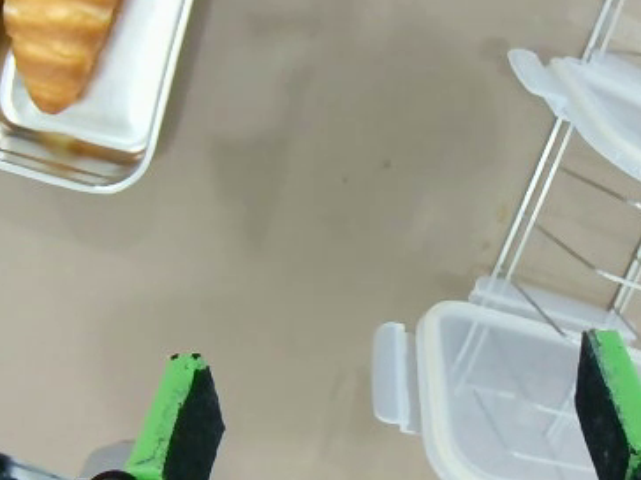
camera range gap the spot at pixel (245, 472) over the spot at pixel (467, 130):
6 cm
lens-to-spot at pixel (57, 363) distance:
39 cm
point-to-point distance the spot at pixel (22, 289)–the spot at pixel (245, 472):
19 cm
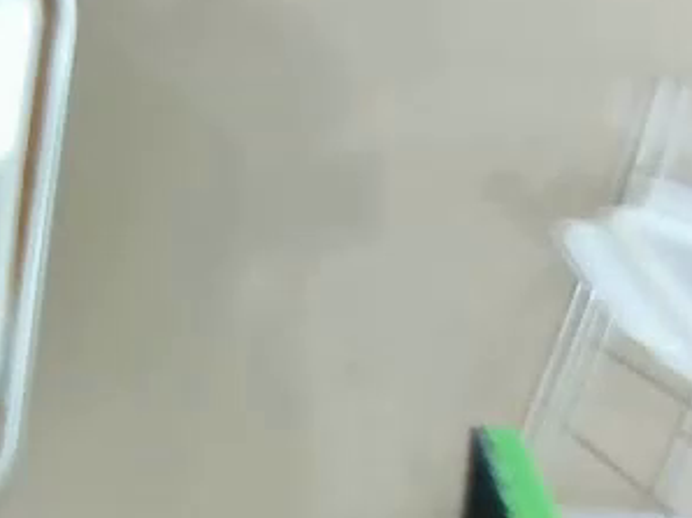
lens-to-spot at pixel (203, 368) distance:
30 cm
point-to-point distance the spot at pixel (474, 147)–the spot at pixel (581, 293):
8 cm
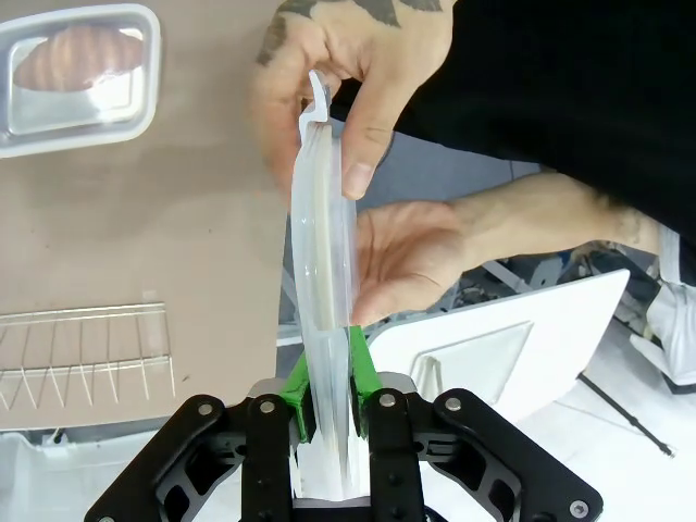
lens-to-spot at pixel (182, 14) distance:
32 cm
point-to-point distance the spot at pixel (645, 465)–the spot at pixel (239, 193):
266 cm
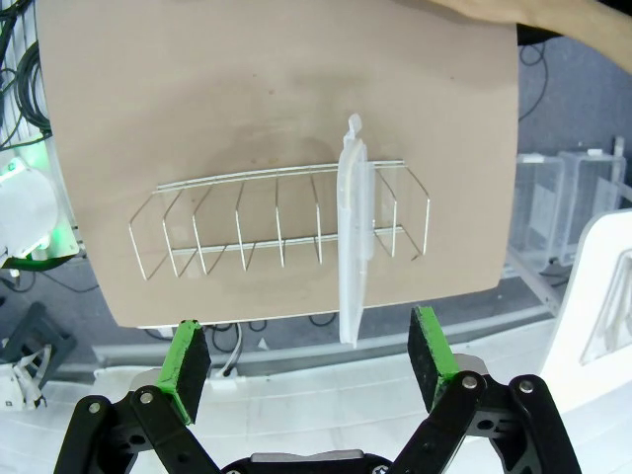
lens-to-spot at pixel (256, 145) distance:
39 cm
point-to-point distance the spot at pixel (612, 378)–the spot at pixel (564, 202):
82 cm
